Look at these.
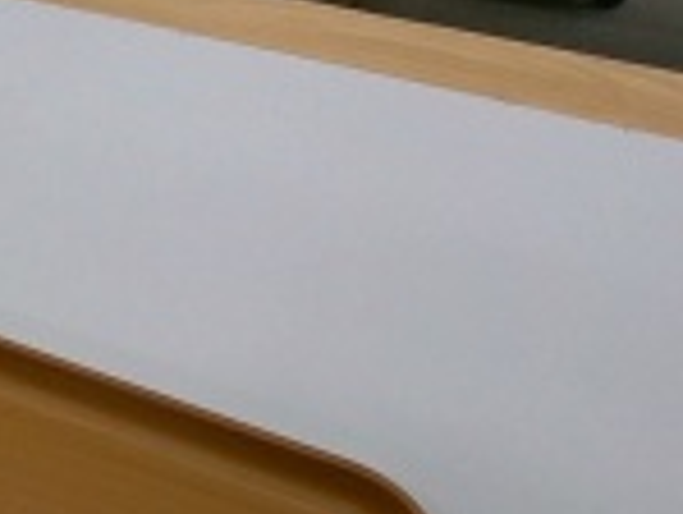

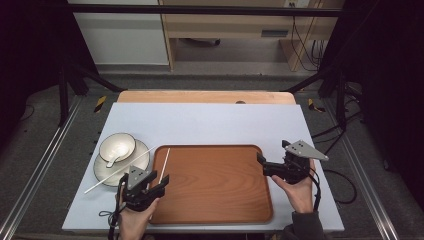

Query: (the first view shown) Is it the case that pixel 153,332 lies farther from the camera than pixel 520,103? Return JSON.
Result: {"answer": false}
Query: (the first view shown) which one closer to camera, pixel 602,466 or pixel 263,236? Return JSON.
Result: {"answer": "pixel 602,466"}
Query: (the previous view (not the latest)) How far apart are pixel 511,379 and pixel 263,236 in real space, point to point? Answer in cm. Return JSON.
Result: {"answer_cm": 10}
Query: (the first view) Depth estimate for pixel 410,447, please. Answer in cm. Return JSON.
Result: {"answer_cm": 28}
